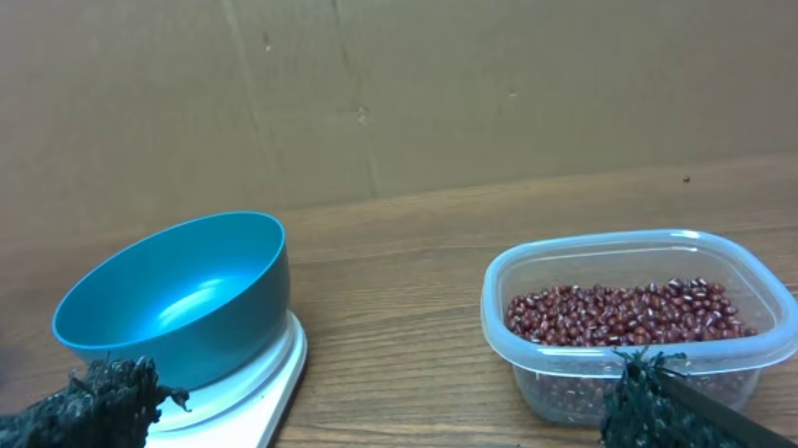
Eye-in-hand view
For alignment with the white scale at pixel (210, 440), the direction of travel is left.
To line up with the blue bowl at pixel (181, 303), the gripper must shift left.
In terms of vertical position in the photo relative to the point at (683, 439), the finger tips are further up.
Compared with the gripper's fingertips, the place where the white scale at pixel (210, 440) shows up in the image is lower.
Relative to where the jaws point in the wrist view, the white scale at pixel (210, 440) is 0.187 m down.
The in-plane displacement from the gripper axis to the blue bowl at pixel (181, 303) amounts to 0.181 m left and 0.169 m down.
